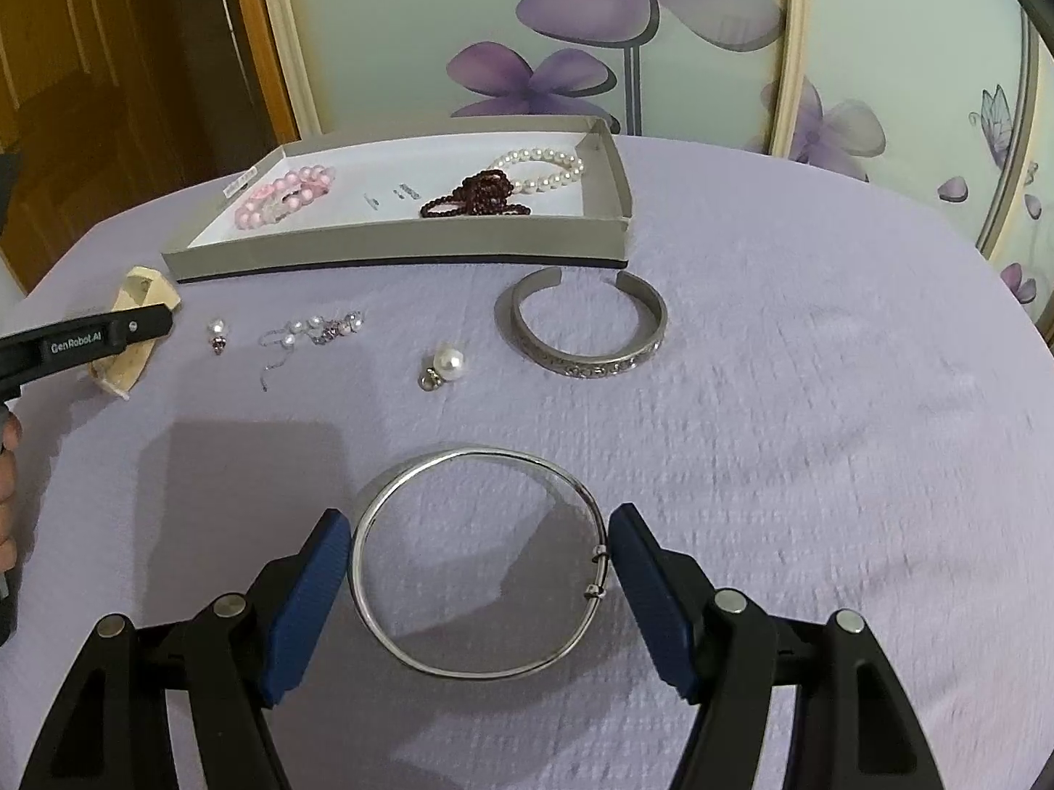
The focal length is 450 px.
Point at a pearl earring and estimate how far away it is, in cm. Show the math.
Location: (447, 368)
Endpoints: (433, 390), (458, 348)
Size in pixels = sqrt((458 - 433)^2 + (390 - 348)^2) = 49 px
True size: about 1.9 cm
Depth = focal length * true size / size in pixels = 450 * 1.9 / 49 = 17.4 cm
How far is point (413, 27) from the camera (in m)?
0.509
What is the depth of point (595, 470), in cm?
14.3
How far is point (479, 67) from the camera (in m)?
0.560
